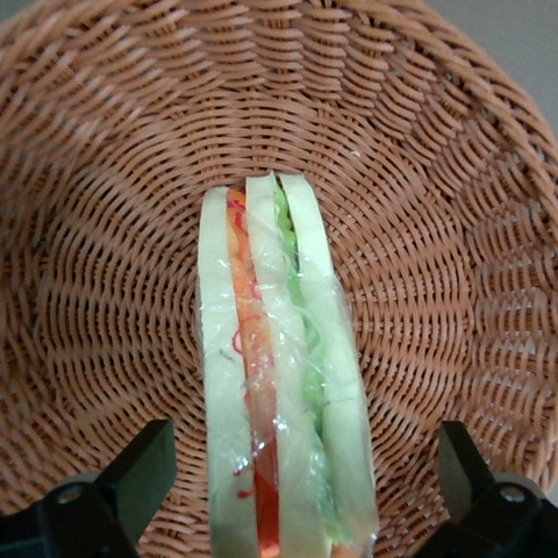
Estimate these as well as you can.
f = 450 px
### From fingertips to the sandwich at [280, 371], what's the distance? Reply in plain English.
Straight-line range from the fingertips to the sandwich at [280, 371]: 37 mm.

